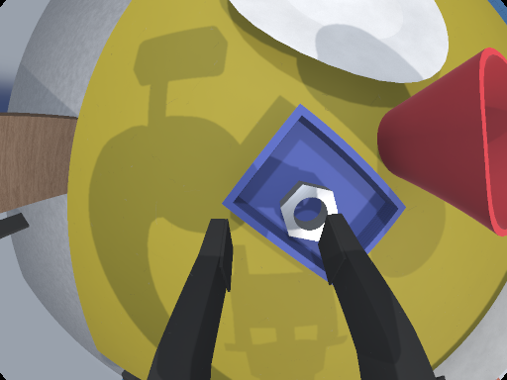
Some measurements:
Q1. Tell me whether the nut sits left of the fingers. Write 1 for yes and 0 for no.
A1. 0

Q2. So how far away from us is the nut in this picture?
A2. 4.7 inches or so.

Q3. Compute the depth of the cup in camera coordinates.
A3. Maybe 1.8 inches.

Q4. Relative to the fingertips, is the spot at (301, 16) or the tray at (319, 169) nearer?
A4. Closest is the tray.

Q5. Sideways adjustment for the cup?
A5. 2.3 inches to the right or so.

